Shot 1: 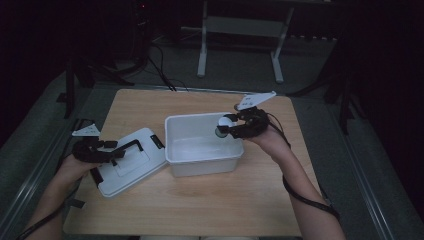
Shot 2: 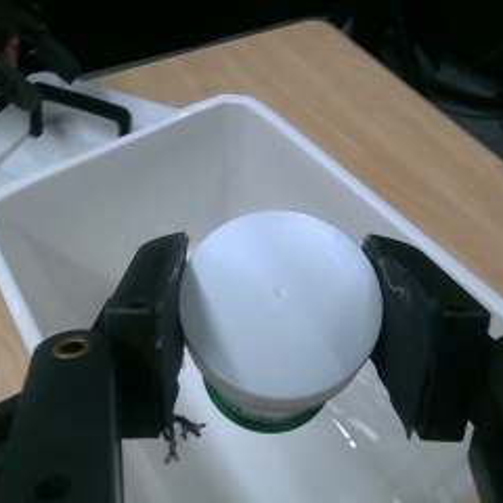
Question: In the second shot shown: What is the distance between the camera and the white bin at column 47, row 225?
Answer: 27.1cm.

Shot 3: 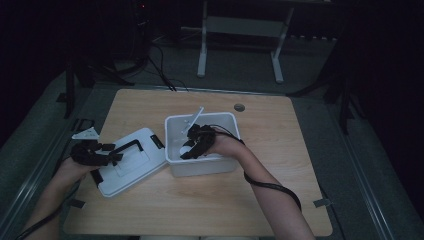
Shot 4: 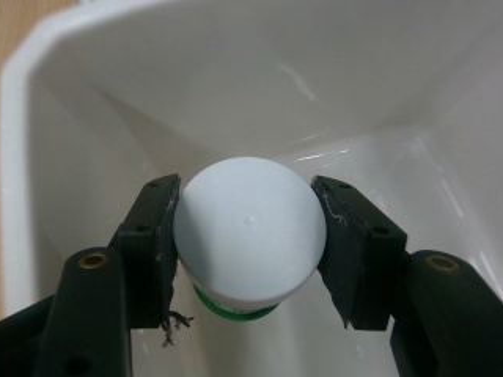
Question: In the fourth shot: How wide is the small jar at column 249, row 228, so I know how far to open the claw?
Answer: 4.0cm.

